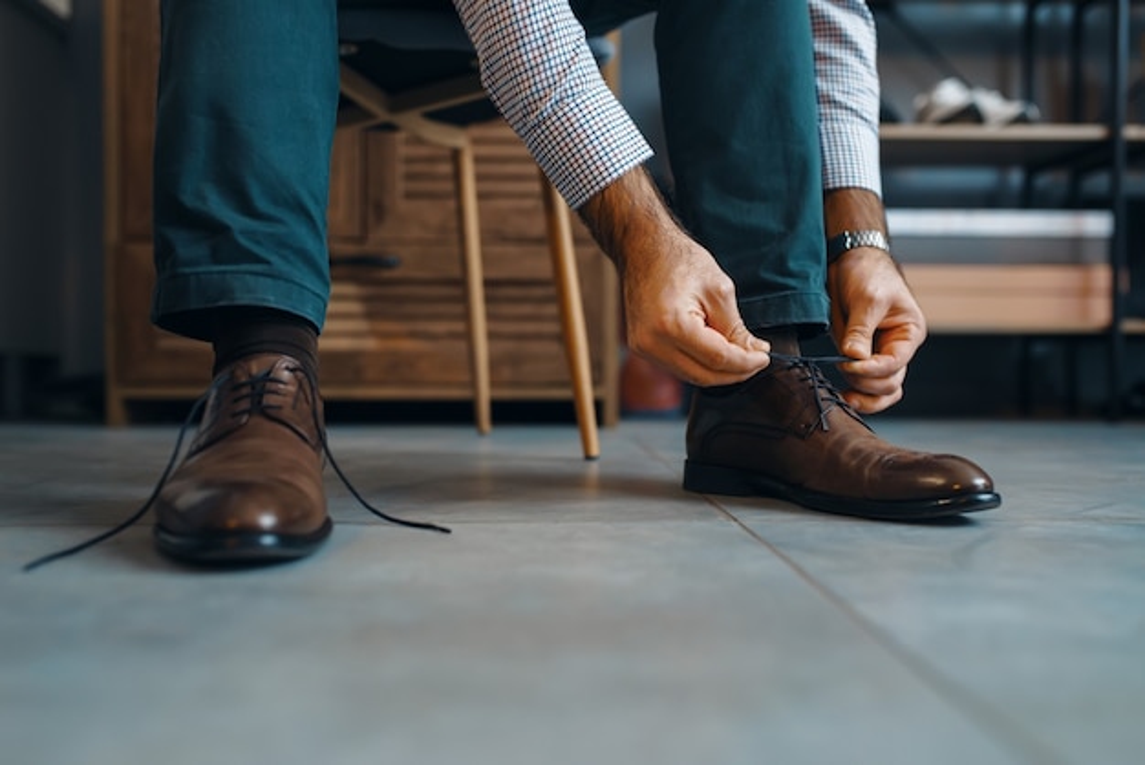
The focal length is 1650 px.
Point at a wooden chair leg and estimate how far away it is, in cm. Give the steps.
Position in the image: (472, 282)
Edge pixels: (461, 147), (487, 432)
Span in the image = √((487 - 461)² + (432 - 147)²) = 286 px
True span ≈ 38.4 cm
Distance = focal length · true span / span in the image = 1650 · 38.4 / 286 = 221.5 cm
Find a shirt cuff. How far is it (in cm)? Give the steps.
Position in the image: (586, 145)
Edge pixels: (536, 161), (637, 129)
Span in the image = √((637 - 536)² + (161 - 129)²) = 106 px
True span ≈ 8.2 cm
Distance = focal length · true span / span in the image = 1650 · 8.2 / 106 = 127.6 cm
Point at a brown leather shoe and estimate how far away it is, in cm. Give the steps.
Position in the image: (820, 454)
Edge pixels: (692, 418), (999, 502)
Span in the image = √((999 - 692)² + (502 - 418)²) = 318 px
True span ≈ 25.9 cm
Distance = focal length · true span / span in the image = 1650 · 25.9 / 318 = 134.4 cm
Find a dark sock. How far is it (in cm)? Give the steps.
Position in the image: (262, 335)
Edge pixels: (214, 332), (317, 341)
Span in the image = √((317 - 214)² + (341 - 332)²) = 103 px
True span ≈ 7.7 cm
Distance = focal length · true span / span in the image = 1650 · 7.7 / 103 = 123.3 cm
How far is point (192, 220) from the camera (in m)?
1.235
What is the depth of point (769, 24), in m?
1.378
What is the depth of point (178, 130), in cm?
124.6
